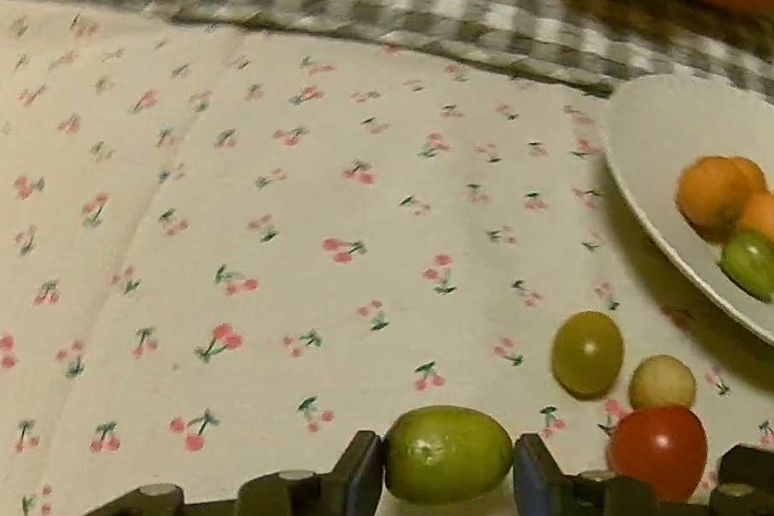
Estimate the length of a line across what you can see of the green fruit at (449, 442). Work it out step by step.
Actual size ≈ 2.5 cm
Opposite edges: (449, 405), (449, 504)
Size in the image = 504 - 405 = 99 px
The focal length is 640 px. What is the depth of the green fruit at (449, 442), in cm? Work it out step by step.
Distance from the camera = focal length × actual size / size in the image = 640 × 2.5 / 99 = 16.2 cm
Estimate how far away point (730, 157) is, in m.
0.315
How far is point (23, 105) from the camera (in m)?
0.268
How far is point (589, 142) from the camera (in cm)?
33.6
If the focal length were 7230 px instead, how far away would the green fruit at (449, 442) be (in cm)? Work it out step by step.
Distance from the camera = focal length × actual size / size in the image = 7230 × 2.5 / 99 = 182.6 cm
